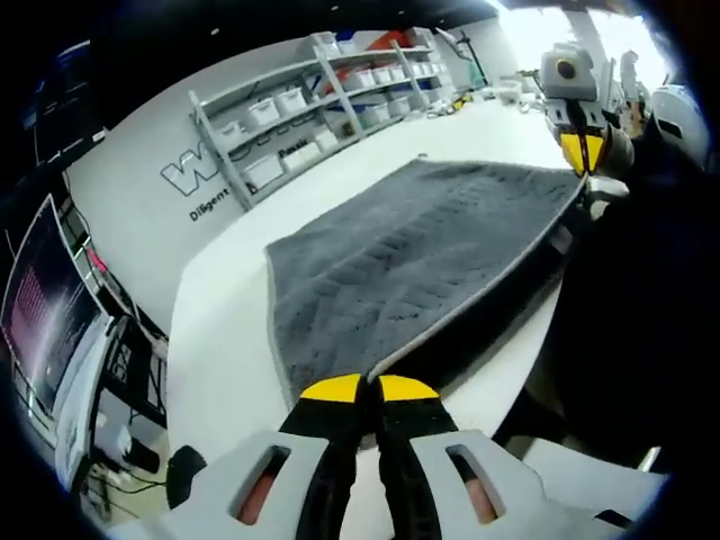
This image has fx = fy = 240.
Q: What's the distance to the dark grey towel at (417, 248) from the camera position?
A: 8.9 inches
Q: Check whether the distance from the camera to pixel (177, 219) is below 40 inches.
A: no
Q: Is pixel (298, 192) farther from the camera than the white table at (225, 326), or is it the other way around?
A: pixel (298, 192)
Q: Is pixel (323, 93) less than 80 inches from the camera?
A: no
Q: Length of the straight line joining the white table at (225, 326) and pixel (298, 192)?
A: 23.6 inches
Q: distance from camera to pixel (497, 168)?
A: 10.8 inches
